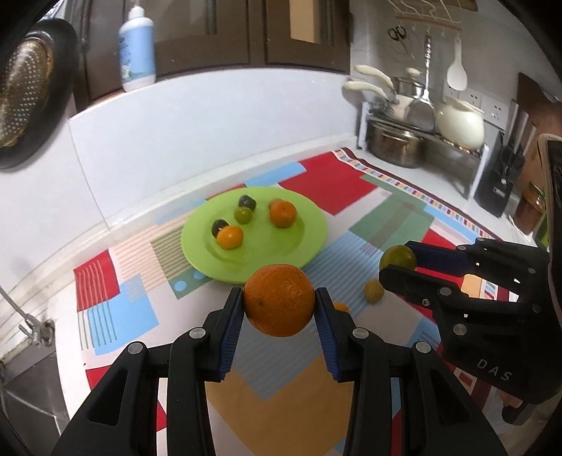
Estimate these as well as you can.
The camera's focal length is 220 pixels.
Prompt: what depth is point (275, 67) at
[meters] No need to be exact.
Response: 0.39 meters

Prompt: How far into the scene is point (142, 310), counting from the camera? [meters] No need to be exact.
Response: 0.23 meters

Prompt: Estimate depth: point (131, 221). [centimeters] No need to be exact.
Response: 30 centimeters

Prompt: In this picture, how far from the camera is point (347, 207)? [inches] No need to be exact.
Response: 15 inches

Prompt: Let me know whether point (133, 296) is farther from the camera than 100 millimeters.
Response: yes

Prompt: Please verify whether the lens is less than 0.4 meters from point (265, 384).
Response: yes

